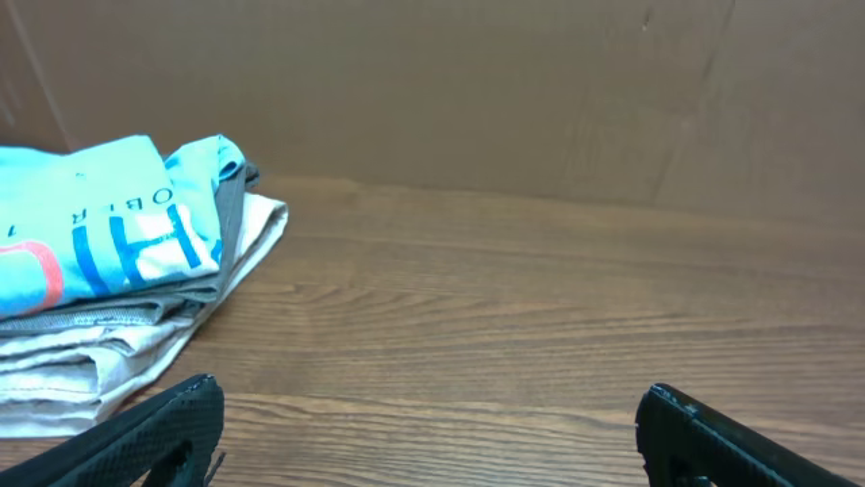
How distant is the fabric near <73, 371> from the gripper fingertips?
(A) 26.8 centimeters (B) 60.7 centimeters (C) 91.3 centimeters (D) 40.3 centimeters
A
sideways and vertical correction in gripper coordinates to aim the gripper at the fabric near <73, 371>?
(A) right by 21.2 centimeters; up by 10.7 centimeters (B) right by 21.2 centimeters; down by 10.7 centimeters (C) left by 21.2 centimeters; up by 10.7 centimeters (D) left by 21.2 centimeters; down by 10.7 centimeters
D
